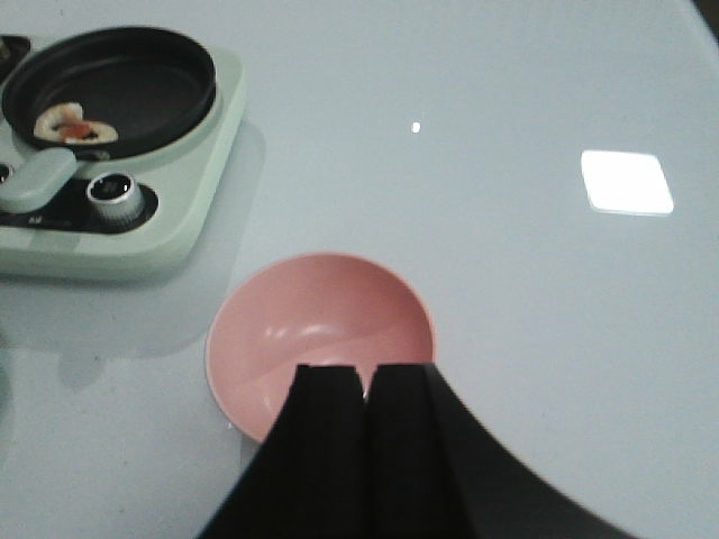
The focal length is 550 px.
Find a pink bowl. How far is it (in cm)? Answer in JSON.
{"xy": [318, 308], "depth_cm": 39.3}
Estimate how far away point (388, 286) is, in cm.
37.5
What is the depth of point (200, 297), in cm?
41.8
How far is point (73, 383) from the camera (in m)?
0.371
